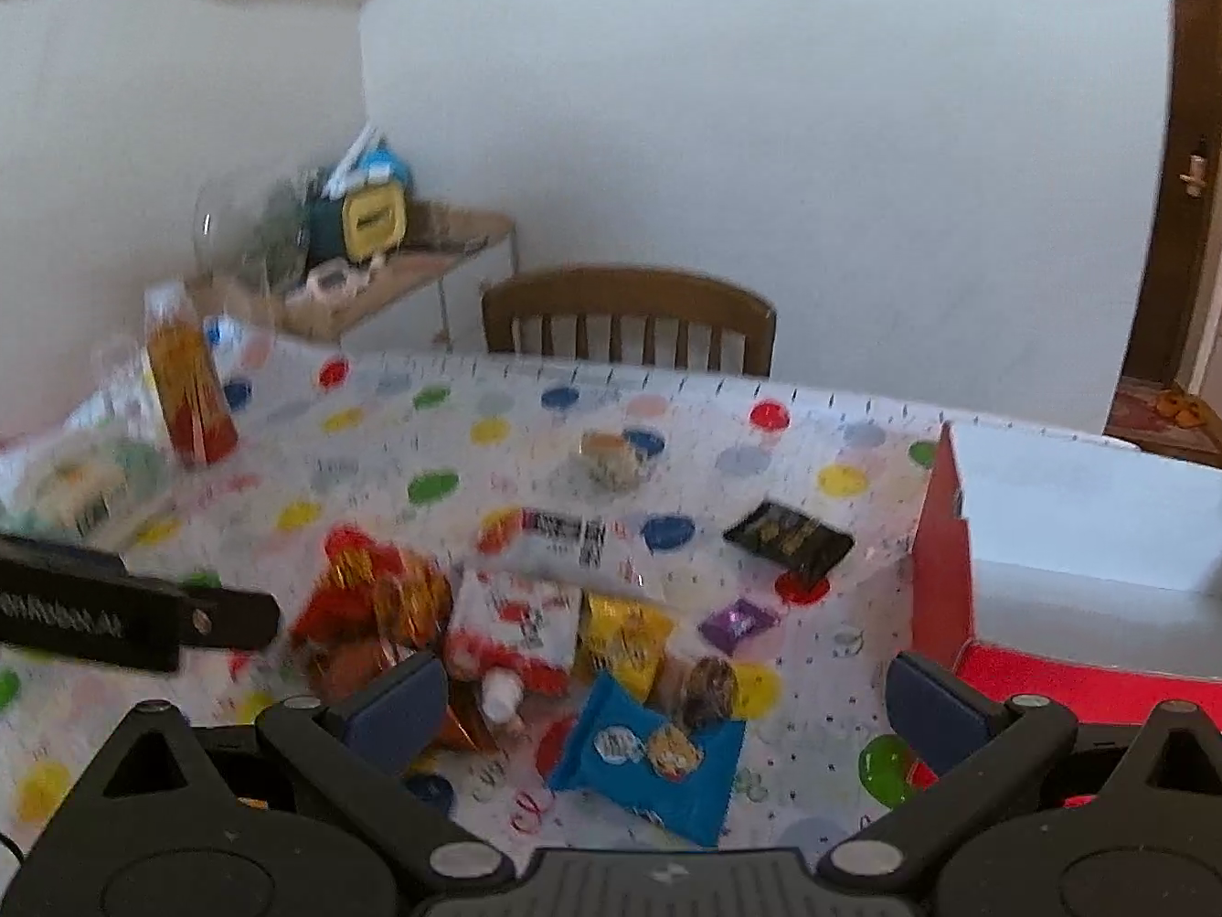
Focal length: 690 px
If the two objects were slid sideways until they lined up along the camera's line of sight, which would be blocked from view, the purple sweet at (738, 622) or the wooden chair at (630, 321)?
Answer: The wooden chair
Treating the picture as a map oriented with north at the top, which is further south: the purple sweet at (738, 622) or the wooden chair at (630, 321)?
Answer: The purple sweet
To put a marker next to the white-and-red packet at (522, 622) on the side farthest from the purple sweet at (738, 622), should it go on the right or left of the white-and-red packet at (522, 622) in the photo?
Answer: Left
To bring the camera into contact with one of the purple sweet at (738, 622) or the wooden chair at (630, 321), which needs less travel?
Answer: The purple sweet
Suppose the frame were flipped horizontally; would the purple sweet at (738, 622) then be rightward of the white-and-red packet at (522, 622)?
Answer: No
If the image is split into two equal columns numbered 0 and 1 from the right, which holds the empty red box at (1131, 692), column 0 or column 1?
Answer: Column 0
